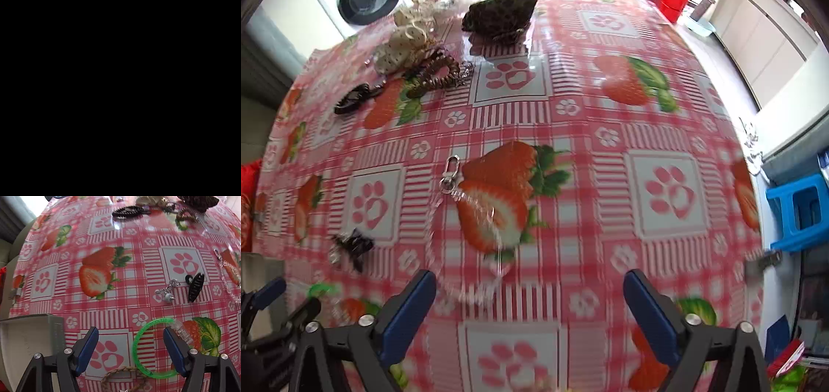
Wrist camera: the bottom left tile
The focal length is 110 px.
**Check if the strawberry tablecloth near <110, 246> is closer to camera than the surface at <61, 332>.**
no

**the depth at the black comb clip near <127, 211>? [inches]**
7.7 inches or so.

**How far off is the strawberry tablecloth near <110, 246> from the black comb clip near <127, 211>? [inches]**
About 4.0 inches, straight-line.

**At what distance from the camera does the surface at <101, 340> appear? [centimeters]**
Roughly 13.8 centimeters.

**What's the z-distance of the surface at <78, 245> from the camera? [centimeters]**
19.4 centimeters, roughly.

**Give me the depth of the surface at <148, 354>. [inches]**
Approximately 4.9 inches.

